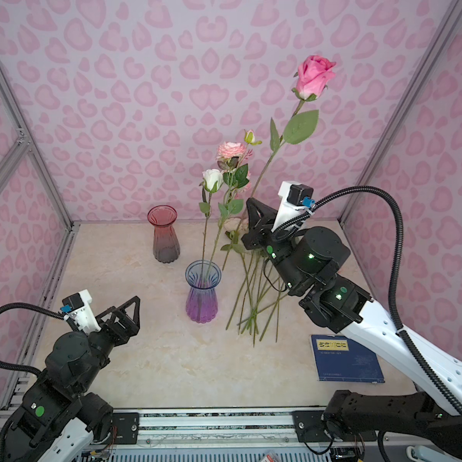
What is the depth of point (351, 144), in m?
1.001
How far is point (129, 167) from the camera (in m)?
1.074
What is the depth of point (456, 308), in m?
0.756
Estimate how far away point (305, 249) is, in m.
0.433
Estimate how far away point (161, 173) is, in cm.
109.1
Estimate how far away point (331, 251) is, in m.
0.422
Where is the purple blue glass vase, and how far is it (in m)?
(202, 276), 0.853 m
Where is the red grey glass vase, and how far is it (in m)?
(163, 217), 0.995 m
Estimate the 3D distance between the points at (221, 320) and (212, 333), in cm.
5.6
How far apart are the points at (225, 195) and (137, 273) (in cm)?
49.8
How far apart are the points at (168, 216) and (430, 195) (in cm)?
78.1
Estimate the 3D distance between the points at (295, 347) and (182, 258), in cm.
49.4
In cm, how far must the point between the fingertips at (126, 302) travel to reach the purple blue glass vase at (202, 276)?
25.7
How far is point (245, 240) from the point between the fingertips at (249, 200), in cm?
9.9
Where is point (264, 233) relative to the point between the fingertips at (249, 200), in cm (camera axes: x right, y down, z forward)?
1.2, 7.2, -7.6
